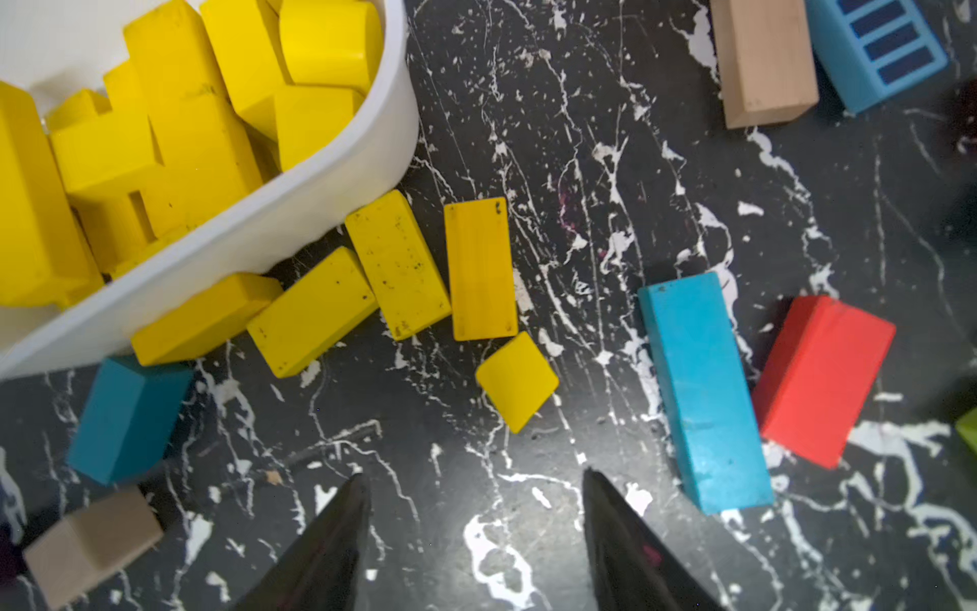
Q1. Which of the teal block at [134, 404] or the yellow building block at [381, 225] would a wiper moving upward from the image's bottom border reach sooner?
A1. The teal block

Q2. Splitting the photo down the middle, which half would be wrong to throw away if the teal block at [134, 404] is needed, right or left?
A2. Left

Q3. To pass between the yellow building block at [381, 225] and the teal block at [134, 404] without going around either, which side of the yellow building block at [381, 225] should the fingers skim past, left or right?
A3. Left

